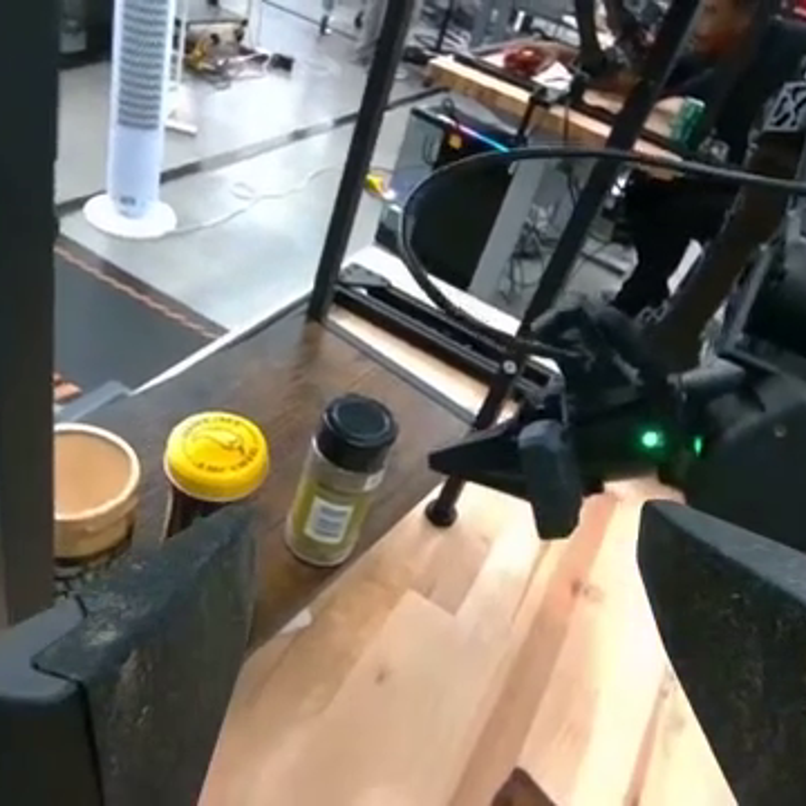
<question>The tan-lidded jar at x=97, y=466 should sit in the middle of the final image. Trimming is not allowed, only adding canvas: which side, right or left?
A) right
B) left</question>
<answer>B</answer>
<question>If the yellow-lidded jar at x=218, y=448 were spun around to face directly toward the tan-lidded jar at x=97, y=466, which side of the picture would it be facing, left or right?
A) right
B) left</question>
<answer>B</answer>
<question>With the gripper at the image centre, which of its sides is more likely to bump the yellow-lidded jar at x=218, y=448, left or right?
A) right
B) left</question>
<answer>B</answer>
